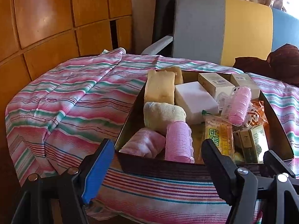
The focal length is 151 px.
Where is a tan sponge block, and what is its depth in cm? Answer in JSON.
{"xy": [160, 87], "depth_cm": 28.4}
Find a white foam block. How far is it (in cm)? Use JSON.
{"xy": [195, 97], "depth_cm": 28.8}
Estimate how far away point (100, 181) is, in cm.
8.3
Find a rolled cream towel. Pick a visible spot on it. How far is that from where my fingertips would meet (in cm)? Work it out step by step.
Where the fingertips would meet: at (157, 138), depth ≈ 13.1 cm
Rolled cream towel: at (162, 113), depth ≈ 23.4 cm
Forward = object depth - fingertip depth = 23.4 - 13.1 = 10.3 cm
Right of the fingertips ≈ 1.0 cm
Down from the fingertips ≈ -1.3 cm
Straight-line distance = sqrt(forward^2 + right^2 + down^2) = sqrt(10.3^2 + 1.0^2 + (-1.3)^2) = 10.4 cm
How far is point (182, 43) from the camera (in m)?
1.061
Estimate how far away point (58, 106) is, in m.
0.336
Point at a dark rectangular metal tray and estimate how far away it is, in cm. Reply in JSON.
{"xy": [160, 169], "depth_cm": 18.5}
